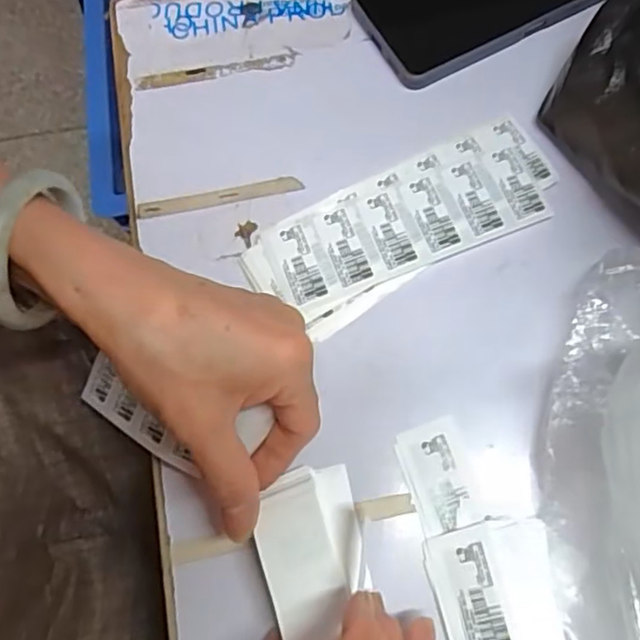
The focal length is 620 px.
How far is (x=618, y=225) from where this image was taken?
12.71 inches

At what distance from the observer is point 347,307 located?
1.063ft

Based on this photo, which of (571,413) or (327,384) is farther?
(327,384)

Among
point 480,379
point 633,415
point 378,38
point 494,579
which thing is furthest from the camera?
point 378,38

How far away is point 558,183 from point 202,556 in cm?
26.6

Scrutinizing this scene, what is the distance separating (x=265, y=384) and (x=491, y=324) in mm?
131

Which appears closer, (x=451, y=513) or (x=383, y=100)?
(x=451, y=513)

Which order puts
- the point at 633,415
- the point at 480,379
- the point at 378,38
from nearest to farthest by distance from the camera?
the point at 633,415 < the point at 480,379 < the point at 378,38

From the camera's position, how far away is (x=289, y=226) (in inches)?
13.14

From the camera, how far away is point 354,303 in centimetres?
32.4

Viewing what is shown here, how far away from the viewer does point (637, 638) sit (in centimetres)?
25.4

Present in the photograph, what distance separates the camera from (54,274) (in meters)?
0.243

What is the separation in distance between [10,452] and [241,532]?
0.138m

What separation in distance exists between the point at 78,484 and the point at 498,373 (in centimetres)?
24.2

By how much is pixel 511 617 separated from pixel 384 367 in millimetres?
121

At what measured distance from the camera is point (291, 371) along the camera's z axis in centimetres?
25.4

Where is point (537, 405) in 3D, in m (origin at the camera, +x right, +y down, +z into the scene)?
(0.108, 0.041, 0.305)

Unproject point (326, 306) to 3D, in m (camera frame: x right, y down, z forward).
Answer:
(0.004, -0.009, 0.324)

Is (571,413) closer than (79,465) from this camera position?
Yes

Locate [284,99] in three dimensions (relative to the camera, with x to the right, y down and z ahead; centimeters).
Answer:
(-2.2, -14.0, 37.7)

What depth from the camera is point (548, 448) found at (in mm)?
290

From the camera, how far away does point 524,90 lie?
39.0 cm

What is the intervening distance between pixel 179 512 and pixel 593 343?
0.704 feet
